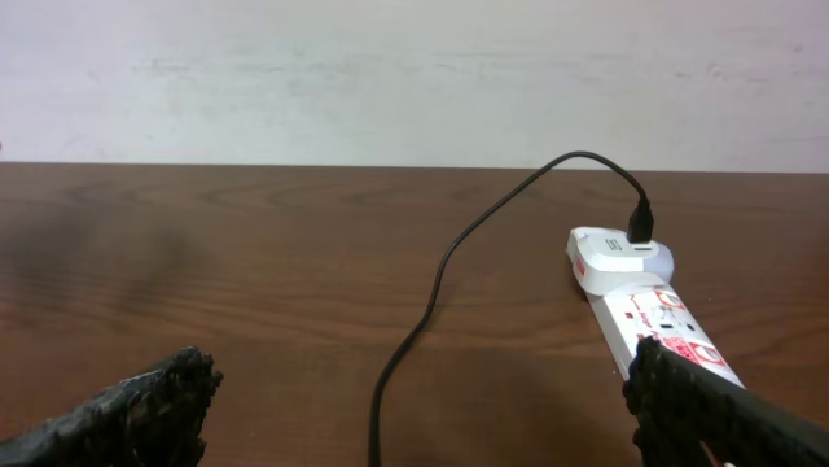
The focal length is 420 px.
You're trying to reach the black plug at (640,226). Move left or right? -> Right
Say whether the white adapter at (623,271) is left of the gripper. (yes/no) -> No
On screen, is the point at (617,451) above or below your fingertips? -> Below
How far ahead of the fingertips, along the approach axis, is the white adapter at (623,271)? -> ~20.8 centimeters
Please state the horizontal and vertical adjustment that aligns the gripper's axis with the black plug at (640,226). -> 17.8 centimeters to the right / 6.1 centimeters down
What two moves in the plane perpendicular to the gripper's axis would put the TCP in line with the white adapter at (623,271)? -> 16.1 centimeters to the right / 9.0 centimeters down
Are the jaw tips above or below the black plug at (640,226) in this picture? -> Below
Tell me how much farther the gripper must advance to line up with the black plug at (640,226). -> ~22.8 centimeters
